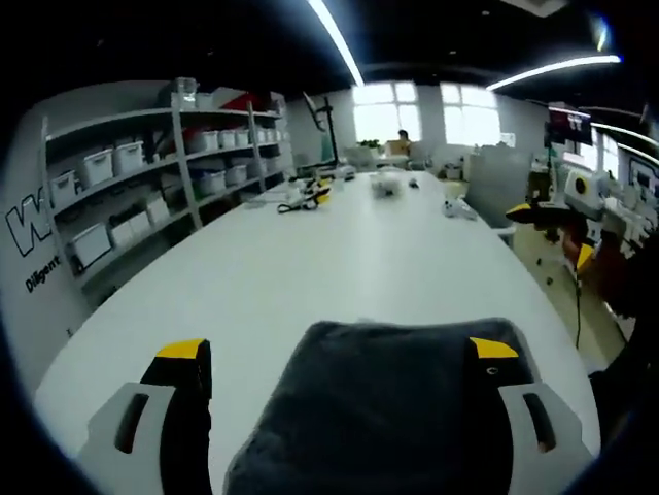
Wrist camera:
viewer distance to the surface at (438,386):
199 millimetres
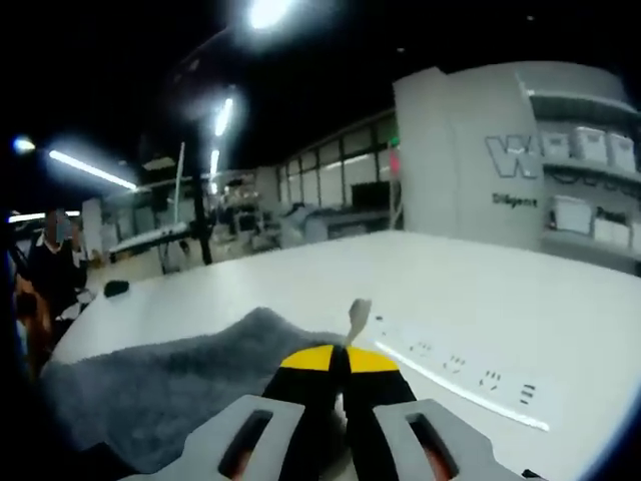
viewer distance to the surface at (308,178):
5305 millimetres
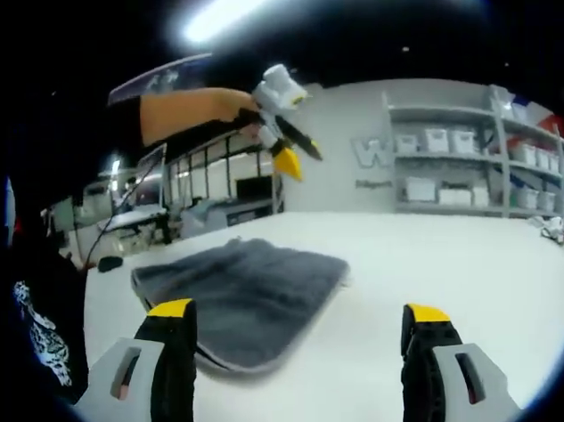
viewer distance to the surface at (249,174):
4225 millimetres
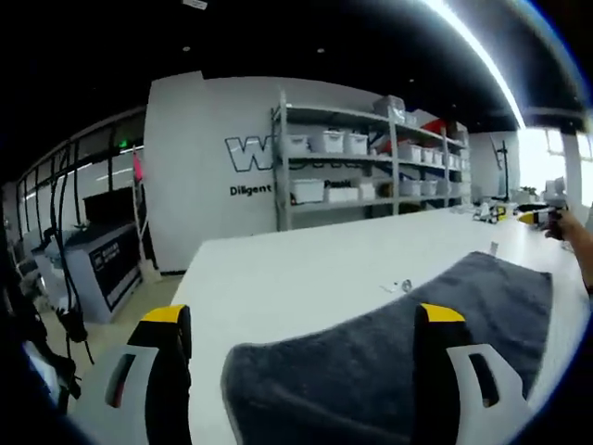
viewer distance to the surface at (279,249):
669 millimetres
